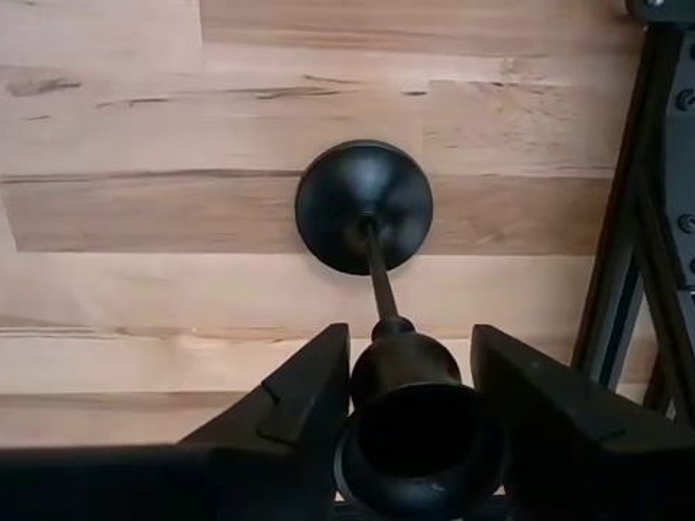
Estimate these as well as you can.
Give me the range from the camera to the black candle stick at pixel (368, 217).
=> ~226 mm
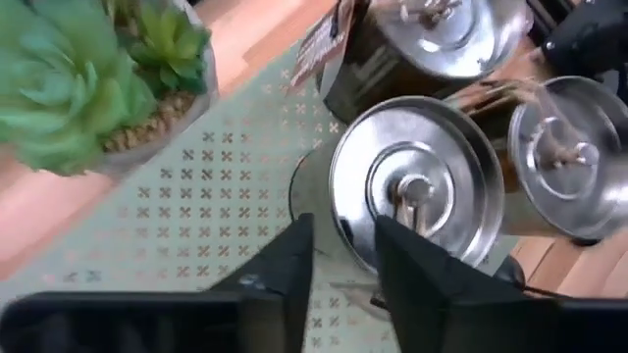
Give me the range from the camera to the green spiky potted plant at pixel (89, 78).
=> ~161 mm
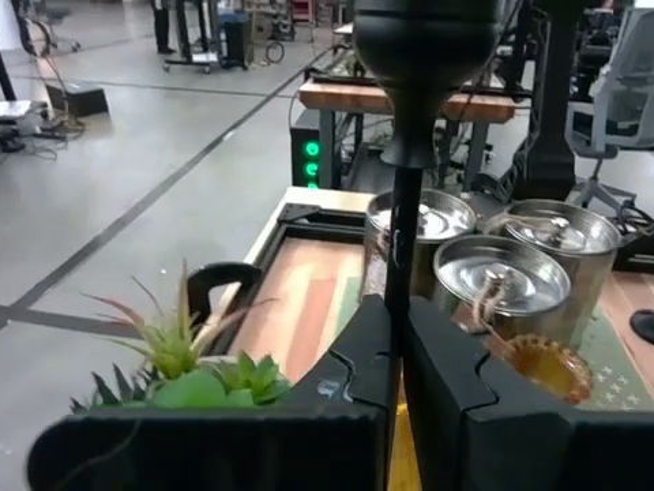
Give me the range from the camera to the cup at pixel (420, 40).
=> ~80 mm
